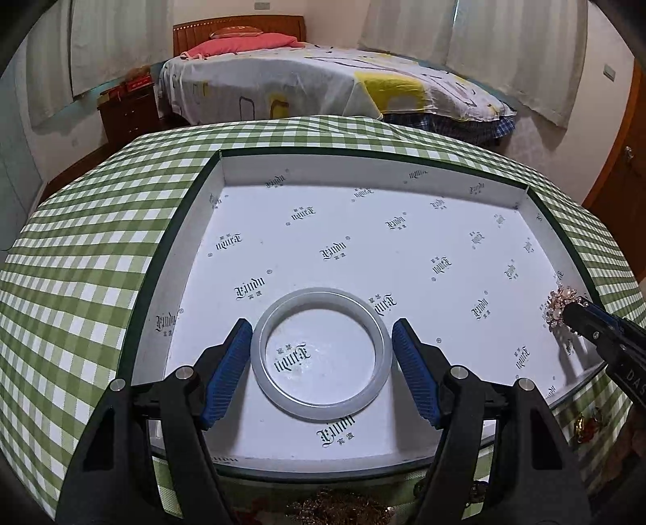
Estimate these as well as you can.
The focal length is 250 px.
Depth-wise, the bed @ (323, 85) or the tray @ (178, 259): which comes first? The tray.
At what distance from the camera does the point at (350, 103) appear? About 38.0 cm.
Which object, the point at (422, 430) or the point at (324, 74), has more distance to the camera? The point at (324, 74).
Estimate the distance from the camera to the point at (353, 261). About 15.9 cm.
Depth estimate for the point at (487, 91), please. About 101.5 cm.
